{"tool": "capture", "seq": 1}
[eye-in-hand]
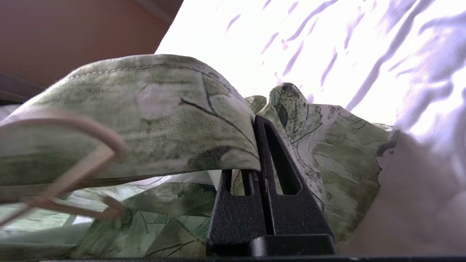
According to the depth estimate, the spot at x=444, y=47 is 24.5cm from the camera.
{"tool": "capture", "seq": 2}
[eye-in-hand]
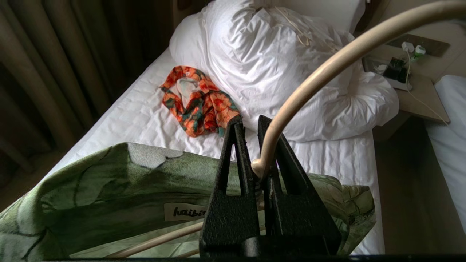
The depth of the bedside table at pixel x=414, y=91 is 154.7cm.
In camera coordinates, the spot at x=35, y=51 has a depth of 126.2cm.
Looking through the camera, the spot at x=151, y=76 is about 120.8cm away.
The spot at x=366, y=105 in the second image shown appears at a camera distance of 103.7cm.
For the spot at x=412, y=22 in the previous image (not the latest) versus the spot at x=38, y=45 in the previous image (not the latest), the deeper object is the spot at x=38, y=45 in the previous image (not the latest).
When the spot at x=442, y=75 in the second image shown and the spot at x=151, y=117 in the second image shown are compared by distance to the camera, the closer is the spot at x=151, y=117 in the second image shown.
